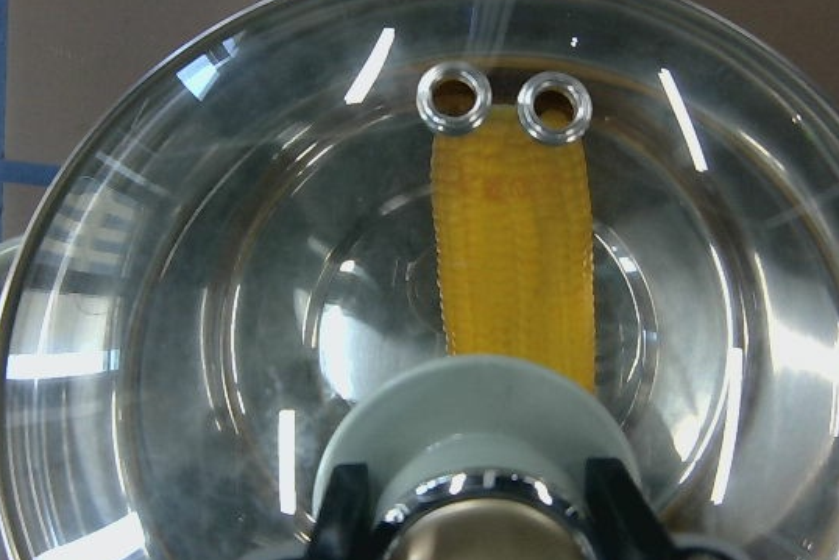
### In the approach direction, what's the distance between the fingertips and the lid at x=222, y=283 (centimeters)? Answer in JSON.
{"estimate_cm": 9.7}

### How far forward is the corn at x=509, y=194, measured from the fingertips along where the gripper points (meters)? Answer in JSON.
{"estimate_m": 0.061}

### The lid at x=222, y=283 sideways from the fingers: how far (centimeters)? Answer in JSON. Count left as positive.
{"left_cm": 8.2}

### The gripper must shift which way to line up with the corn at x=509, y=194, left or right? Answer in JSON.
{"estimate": "right"}

